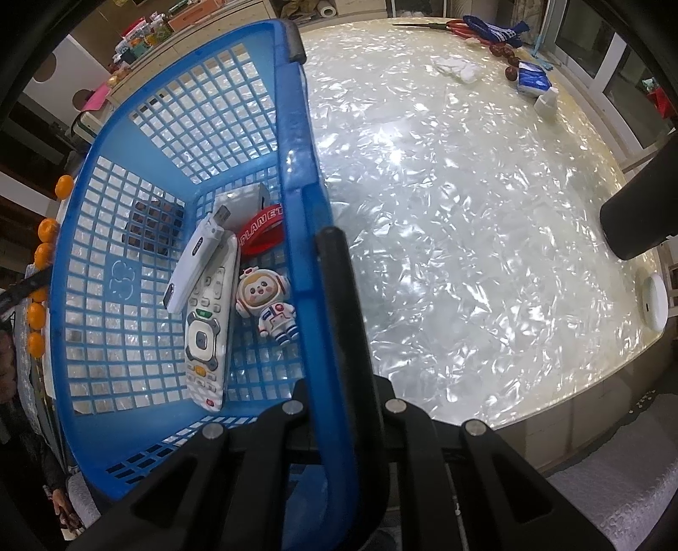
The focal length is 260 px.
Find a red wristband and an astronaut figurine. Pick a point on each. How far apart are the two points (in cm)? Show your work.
Red wristband: at (260, 233), depth ~ 18.8 cm
Astronaut figurine: at (266, 303), depth ~ 17.4 cm
Gap in the image plane ~ 5.3 cm
Depth gap = 18.8 - 17.4 = 1.4 cm
Straight-line distance = sqrt(gap in the image plane**2 + depth gap**2) = sqrt(5.3**2 + 1.4**2) = 5.5 cm
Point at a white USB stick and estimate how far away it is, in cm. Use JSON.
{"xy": [195, 263], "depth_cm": 16.9}
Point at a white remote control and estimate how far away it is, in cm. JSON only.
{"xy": [208, 326], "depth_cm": 17.6}
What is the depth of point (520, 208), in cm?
18.1
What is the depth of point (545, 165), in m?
0.181
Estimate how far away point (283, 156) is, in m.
0.064
